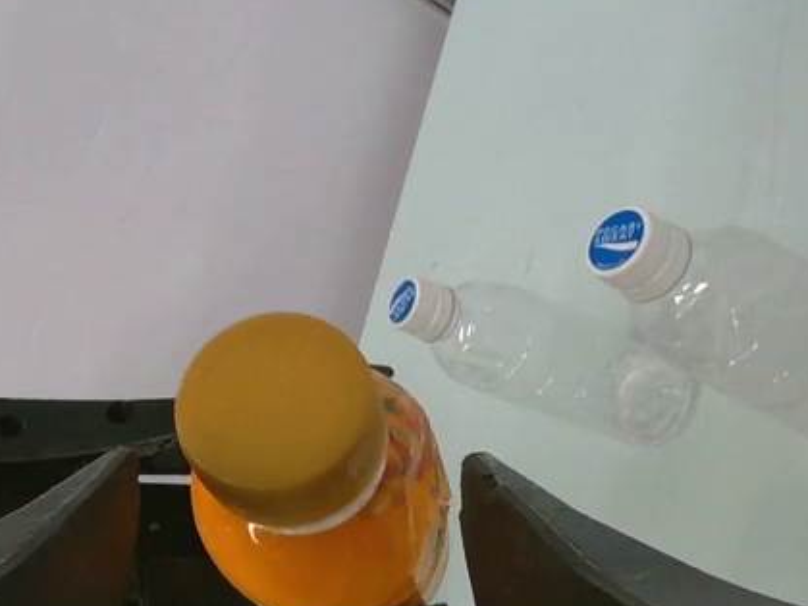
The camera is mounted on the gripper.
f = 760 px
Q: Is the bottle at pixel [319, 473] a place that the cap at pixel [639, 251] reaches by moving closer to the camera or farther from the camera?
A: Closer.
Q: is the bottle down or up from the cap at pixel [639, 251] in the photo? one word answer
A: Down.
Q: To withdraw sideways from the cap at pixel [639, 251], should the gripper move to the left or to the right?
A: Left.
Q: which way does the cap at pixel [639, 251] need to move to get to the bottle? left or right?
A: Left.
